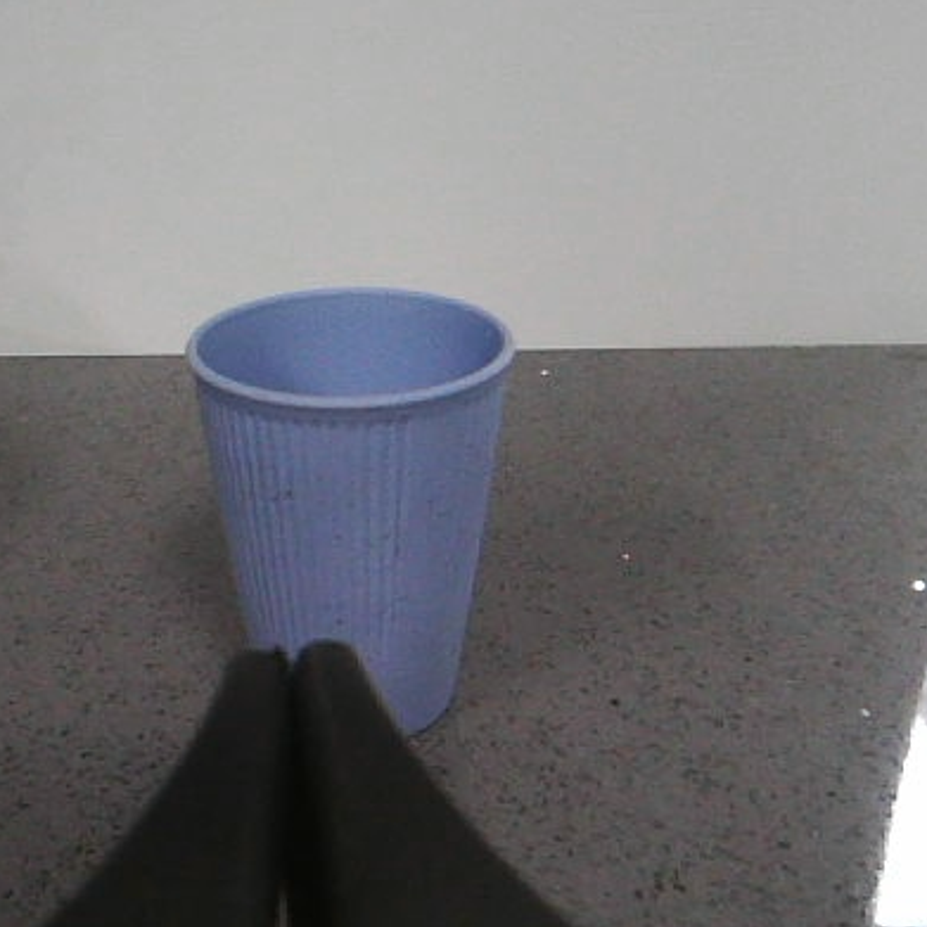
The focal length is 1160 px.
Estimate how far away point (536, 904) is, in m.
0.066
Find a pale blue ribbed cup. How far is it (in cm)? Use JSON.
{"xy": [337, 484], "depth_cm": 26.3}
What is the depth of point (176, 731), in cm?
31.7
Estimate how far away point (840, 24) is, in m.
0.501
